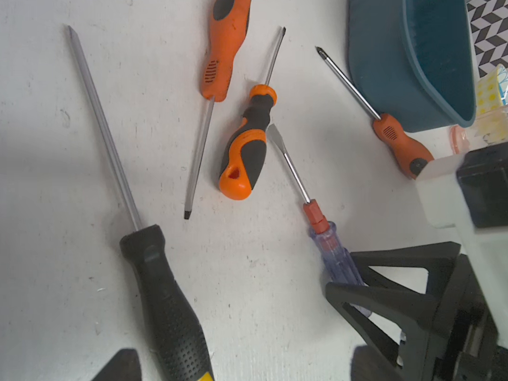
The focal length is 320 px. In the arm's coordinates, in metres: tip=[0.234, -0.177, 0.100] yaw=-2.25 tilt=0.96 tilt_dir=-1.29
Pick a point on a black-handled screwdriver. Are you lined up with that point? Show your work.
Black-handled screwdriver: pixel (167, 312)
Spot straight below the gripper: (121, 314)
Error right in the picture ≈ 0.014 m
Error up in the picture ≈ 0.001 m
Picture right, in the arm's axes = (cos(yaw), sin(yaw)) = (cos(-2.25), sin(-2.25)) = (-0.628, -0.778)
Picture up, in the arm's axes = (-sin(yaw), cos(yaw)) = (0.778, -0.628)
Move = error right × picture right + error up × picture up = 0.014 × (-0.628, -0.778) + 0.001 × (0.778, -0.628) = (-0.008, -0.012) m
New position = tip + move = (0.234, -0.177) + (-0.008, -0.012) = (0.226, -0.189) m
Distance to move = √((-0.008)² + (-0.012)²) = 0.014 m
Lined up (within 0.02 m)? 0.014 < 0.02, so yes
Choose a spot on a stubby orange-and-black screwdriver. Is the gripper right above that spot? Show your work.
Stubby orange-and-black screwdriver: pixel (246, 145)
Spot straight below the gripper: (121, 314)
Error right in the picture ≈ 0.061 m
Error up in the picture ≈ 0.087 m
Picture right, in the arm's axes = (cos(yaw), sin(yaw)) = (cos(-2.25), sin(-2.25)) = (-0.628, -0.778)
Picture up, in the arm's axes = (-sin(yaw), cos(yaw)) = (0.778, -0.628)
Move = error right × picture right + error up × picture up = 0.061 × (-0.628, -0.778) + 0.087 × (0.778, -0.628) = (0.029, -0.102) m
New position = tip + move = (0.234, -0.177) + (0.029, -0.102) = (0.263, -0.279) m
Distance to move = √(0.029² + (-0.102)²) = 0.106 m
Lined up (within 0.02 m)? 0.106 ≥ 0.02, so no
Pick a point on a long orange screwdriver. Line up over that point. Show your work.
Long orange screwdriver: pixel (224, 41)
Spot straight below the gripper: (121, 314)
Error right in the picture ≈ 0.046 m
Error up in the picture ≈ 0.150 m
Picture right, in the arm's axes = (cos(yaw), sin(yaw)) = (cos(-2.25), sin(-2.25)) = (-0.628, -0.778)
Picture up, in the arm's axes = (-sin(yaw), cos(yaw)) = (0.778, -0.628)
Move = error right × picture right + error up × picture up = 0.046 × (-0.628, -0.778) + 0.150 × (0.778, -0.628) = (0.088, -0.130) m
New position = tip + move = (0.234, -0.177) + (0.088, -0.130) = (0.322, -0.307) m
Distance to move = √(0.088² + (-0.130)²) = 0.157 m
Already lined up (within 0.02 m)? 0.157 ≥ 0.02, so no
